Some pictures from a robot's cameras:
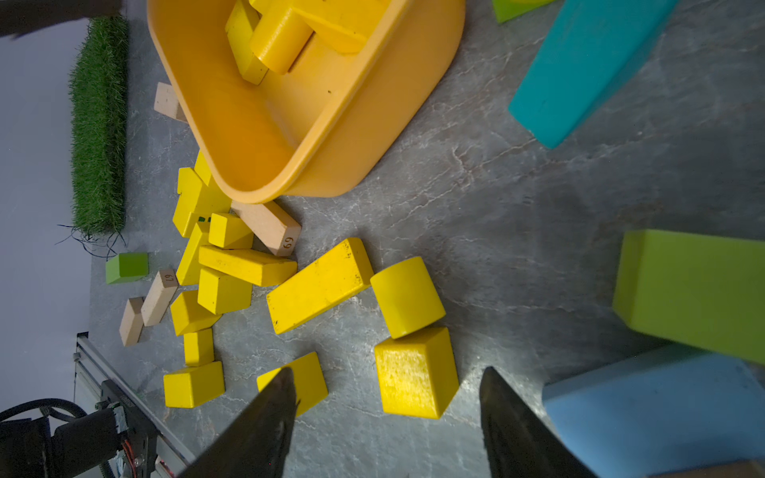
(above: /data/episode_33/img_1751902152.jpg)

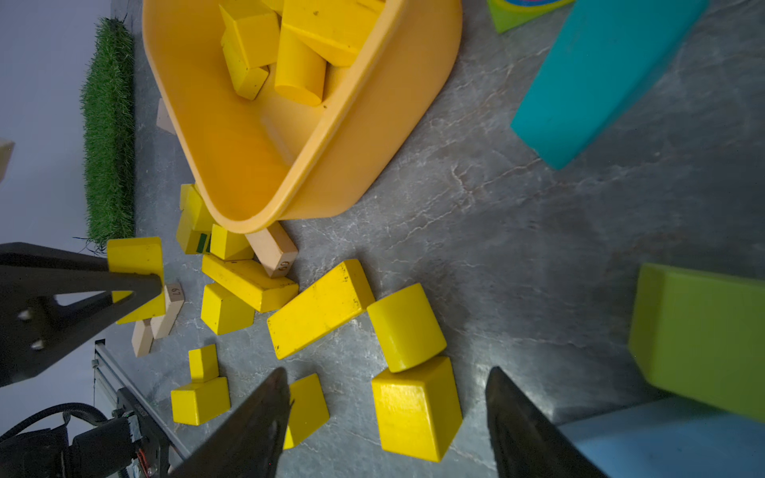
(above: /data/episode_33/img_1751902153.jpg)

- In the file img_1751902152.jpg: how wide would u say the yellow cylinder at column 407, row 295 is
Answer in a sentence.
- The estimated width of the yellow cylinder at column 407, row 295 is 2.8 cm.
